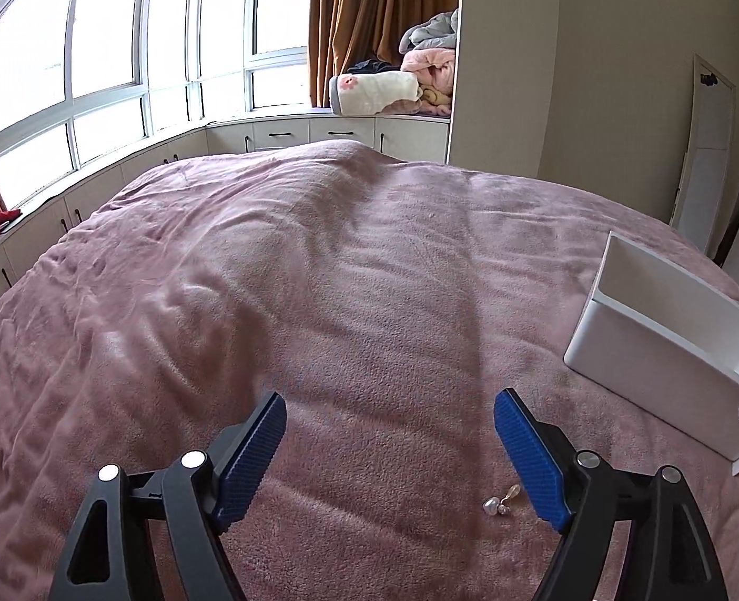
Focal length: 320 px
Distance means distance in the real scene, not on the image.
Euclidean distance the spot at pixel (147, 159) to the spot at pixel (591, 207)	1.9 metres
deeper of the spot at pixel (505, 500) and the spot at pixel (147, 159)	the spot at pixel (147, 159)
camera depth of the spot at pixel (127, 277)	0.4 metres
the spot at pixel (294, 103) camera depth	2.0 metres
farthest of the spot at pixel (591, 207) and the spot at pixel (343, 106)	the spot at pixel (343, 106)
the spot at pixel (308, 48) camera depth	1.6 metres
